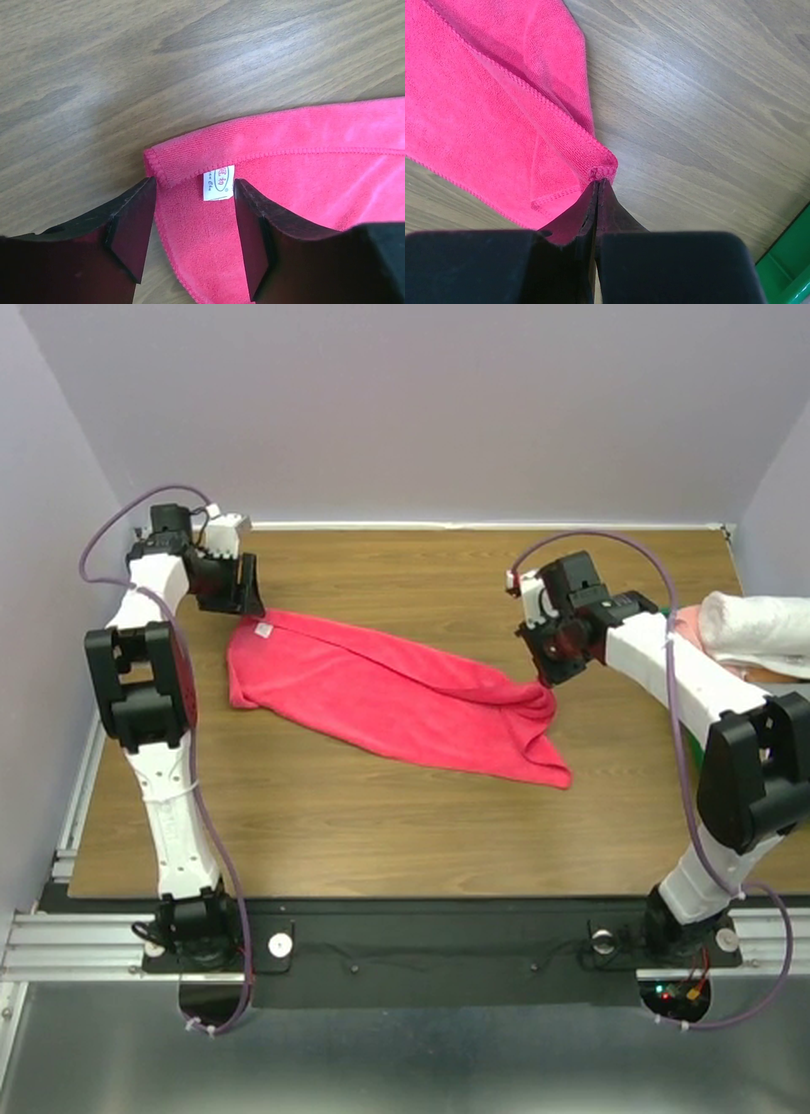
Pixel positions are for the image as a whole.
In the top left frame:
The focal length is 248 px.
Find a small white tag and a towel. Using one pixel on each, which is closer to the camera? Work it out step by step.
Small white tag: at (219, 183), depth ~ 18.1 cm
Towel: at (304, 165), depth ~ 20.1 cm
Depths: 18.1 < 20.1
Closer to the camera: small white tag
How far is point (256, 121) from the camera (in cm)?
17.6
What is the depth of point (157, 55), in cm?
15.7
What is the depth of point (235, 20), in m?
0.164
